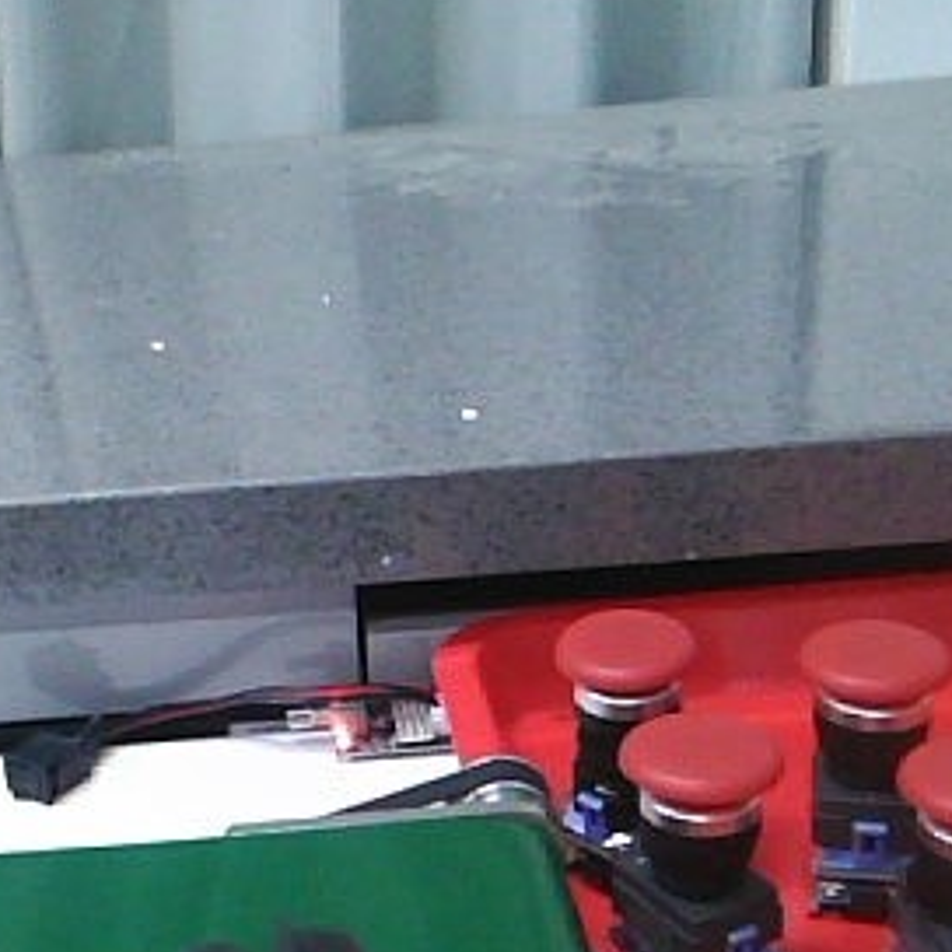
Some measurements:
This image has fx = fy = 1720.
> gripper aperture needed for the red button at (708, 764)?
1.5 inches
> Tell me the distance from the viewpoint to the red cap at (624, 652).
18.1 inches
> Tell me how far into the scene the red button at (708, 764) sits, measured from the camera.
16.0 inches
